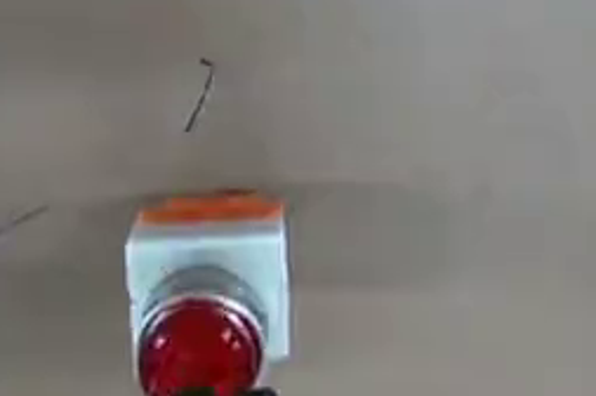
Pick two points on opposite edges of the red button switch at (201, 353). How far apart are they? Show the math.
Real size ≈ 2.4 cm
Edge pixels: (139, 351), (259, 356)
Size in the image = √((259 - 139)² + (356 - 351)²) = 120 px
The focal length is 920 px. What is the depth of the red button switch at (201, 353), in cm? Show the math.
Distance = focal length × real size / size in the image = 920 × 2.4 / 120 = 18.4 cm
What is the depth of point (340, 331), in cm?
26.1
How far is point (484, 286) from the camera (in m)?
0.26
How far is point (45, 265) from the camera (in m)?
0.26
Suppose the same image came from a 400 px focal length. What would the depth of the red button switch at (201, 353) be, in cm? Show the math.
Distance = focal length × real size / size in the image = 400 × 2.4 / 120 = 8.0 cm
